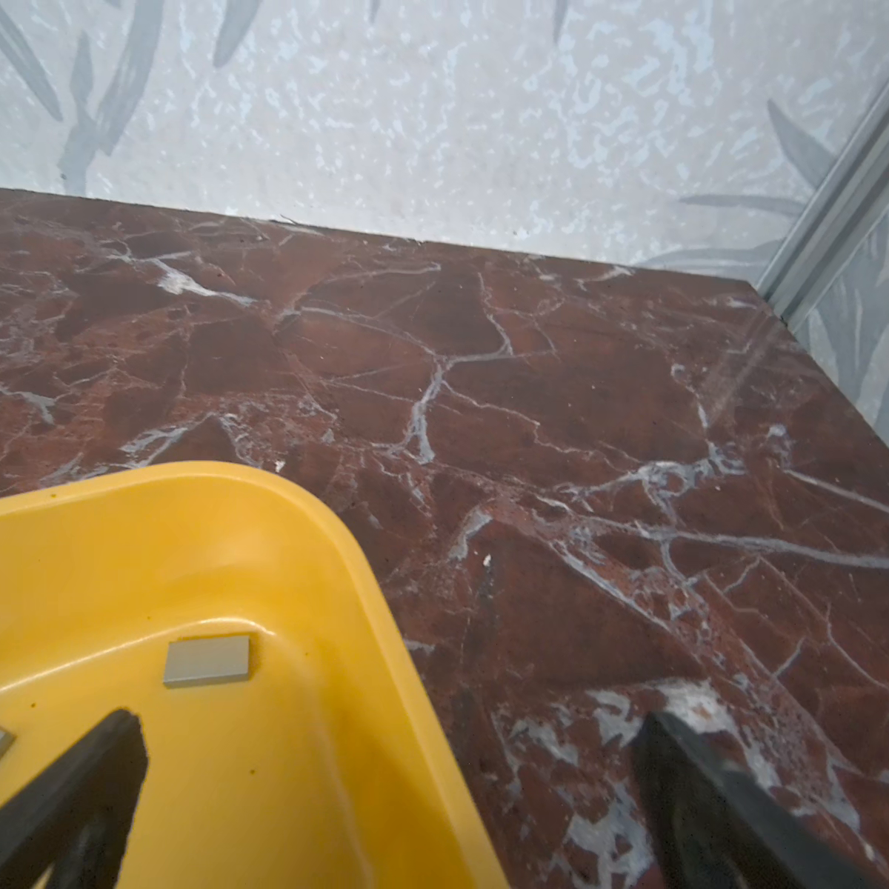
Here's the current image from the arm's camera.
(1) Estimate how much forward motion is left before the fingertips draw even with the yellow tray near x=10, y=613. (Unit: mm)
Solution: That'd be 49 millimeters.
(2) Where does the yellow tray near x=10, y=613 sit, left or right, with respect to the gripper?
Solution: Should be left.
